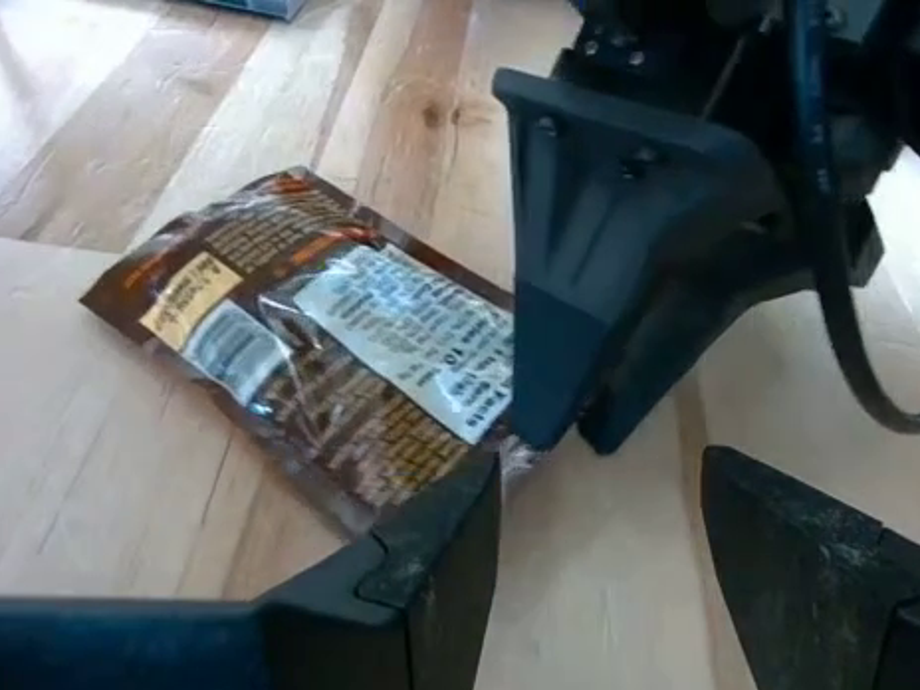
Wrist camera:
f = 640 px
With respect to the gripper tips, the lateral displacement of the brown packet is 6.2 cm left.
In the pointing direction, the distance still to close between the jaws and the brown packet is 6.5 cm.
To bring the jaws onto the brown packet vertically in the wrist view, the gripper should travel 0.4 cm up.
